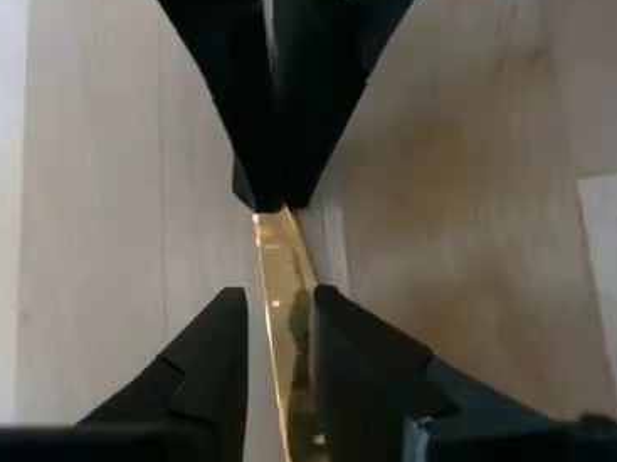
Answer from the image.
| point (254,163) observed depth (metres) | 0.119 |
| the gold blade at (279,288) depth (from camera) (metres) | 0.129 |
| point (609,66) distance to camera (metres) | 0.124 |
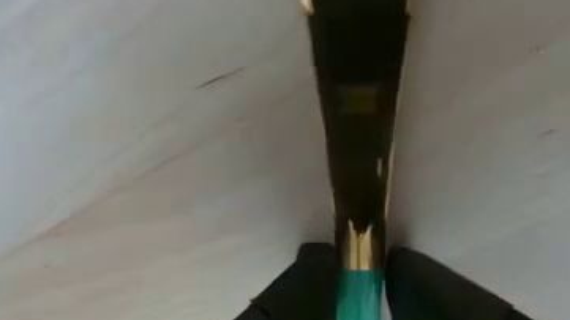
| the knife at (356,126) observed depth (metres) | 0.088 |
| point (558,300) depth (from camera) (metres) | 0.107 |
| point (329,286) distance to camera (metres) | 0.082 |
